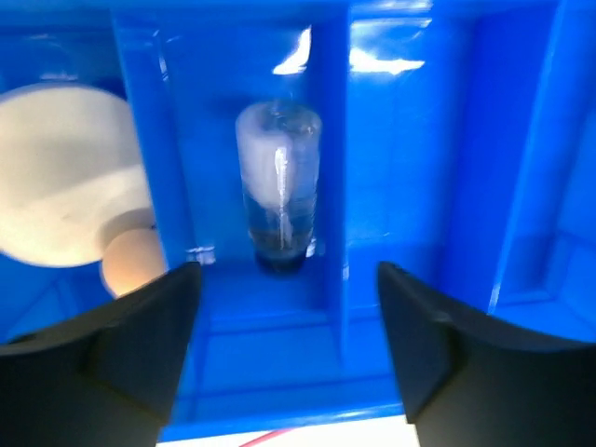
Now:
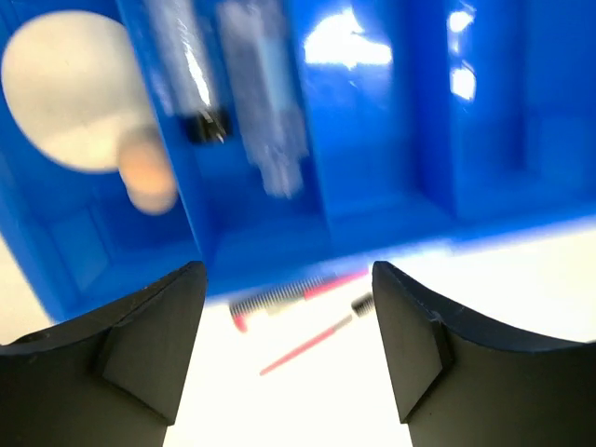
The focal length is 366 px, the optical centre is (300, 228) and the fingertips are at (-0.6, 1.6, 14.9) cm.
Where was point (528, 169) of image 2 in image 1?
[547, 291]
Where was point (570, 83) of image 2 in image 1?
out of view
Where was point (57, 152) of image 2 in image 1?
[24, 247]
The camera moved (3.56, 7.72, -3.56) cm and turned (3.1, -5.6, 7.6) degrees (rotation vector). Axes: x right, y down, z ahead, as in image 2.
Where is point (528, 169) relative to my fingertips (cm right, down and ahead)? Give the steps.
In image 1: (547, 291)
Lens distortion: small
With the camera's turn undone = (547, 291) rotated by (-3.1, 5.6, -7.6) degrees = (614, 278)
Parallax in y = 278 - 169 = 109 px
Pixels from centre = 278 - 228 = 50 px
Depth = (focal length * move down - pixels from centre * move ahead) / parallax = (366 * 7.72 - 50 * (-3.56)) / 109 = (2825.52 - (-178)) / 109 = 3003.52 / 109 = 27.6 cm
Right of the camera ≈ 17.4 cm
Down from the camera ≈ -4.5 cm
Offset = (right, down, depth) - fingertips = (17.4, -4.5, 27.6) - (-0.6, 1.6, 14.9) = (18.0, -6.1, 12.7) cm
Between the fingers? no
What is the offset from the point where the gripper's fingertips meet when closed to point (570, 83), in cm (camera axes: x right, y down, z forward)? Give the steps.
In image 1: out of view, so can't triangulate
Depth by eye ≈ 21.9 cm
Right of the camera ≈ 16.4 cm
Down from the camera ≈ -8.8 cm
Offset = (right, down, depth) - fingertips = (16.4, -8.8, 21.9) - (-0.6, 1.6, 14.9) = (17.0, -10.4, 7.0) cm
Between the fingers? no
